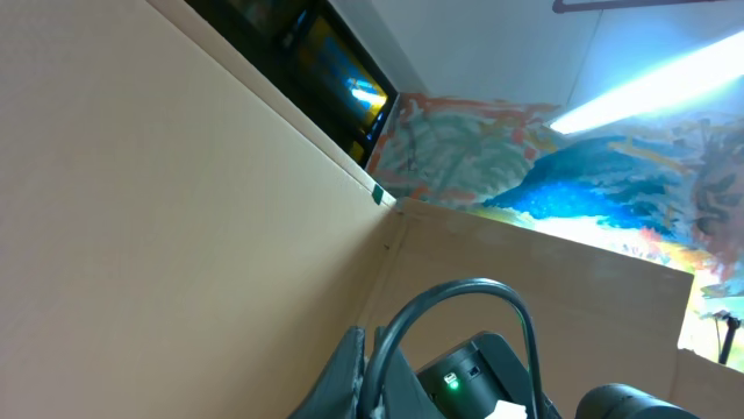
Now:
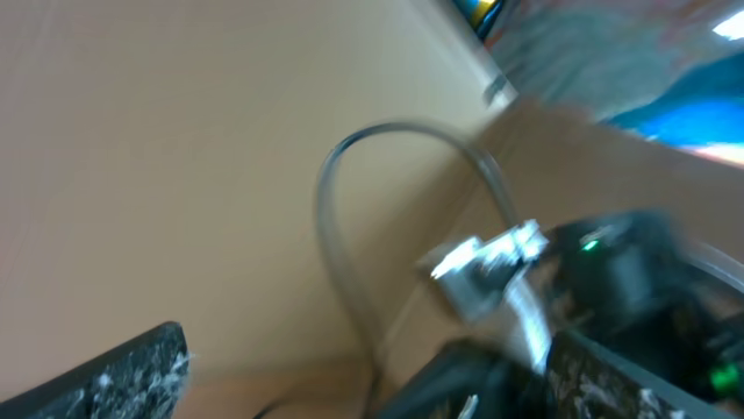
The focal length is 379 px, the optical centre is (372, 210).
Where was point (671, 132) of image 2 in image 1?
[537, 208]
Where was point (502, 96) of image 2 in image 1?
[389, 194]
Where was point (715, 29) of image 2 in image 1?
[551, 127]
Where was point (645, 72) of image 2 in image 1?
[510, 160]
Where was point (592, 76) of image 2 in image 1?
[470, 165]
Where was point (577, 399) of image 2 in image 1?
on the gripper
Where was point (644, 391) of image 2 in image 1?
on the gripper
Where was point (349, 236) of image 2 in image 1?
[251, 347]
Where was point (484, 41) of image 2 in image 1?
[377, 139]
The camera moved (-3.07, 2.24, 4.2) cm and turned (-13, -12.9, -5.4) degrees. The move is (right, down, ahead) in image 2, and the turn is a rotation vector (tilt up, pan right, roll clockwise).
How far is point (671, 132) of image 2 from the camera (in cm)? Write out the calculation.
Same point in image 1: (537, 208)
Lens distortion: small
Without the rotation = (537, 208) rotated by (13, 12.9, 5.4) degrees = (662, 137)
Disparity in x = 662 - 671 = -9 px, too small to triangulate
Depth by eye ≈ 207.1 cm
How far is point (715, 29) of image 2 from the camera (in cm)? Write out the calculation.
Same point in image 1: (551, 127)
Lens distortion: small
Without the rotation = (551, 127) rotated by (13, 12.9, 5.4) degrees = (706, 35)
Disparity in x = 706 - 715 = -9 px, too small to triangulate
Depth by eye ≈ 211.2 cm
